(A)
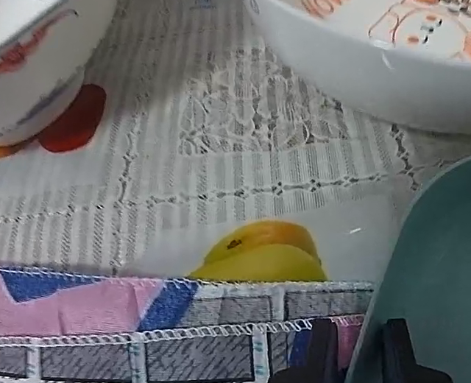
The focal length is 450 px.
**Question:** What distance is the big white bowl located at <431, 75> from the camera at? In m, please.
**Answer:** Depth: 0.129 m.

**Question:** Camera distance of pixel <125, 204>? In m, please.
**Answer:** It's roughly 0.194 m from the lens.

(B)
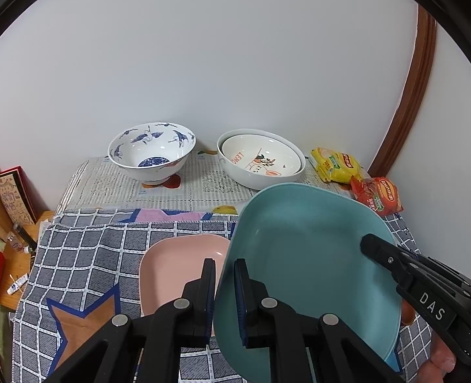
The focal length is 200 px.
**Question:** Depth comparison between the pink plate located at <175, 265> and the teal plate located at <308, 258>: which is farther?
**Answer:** It would be the pink plate.

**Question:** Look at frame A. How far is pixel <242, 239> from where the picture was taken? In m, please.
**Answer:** 0.172 m, roughly.

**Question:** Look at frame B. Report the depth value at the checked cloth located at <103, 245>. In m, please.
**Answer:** Somewhere near 0.255 m.

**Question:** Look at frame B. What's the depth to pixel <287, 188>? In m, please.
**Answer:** Around 0.148 m.

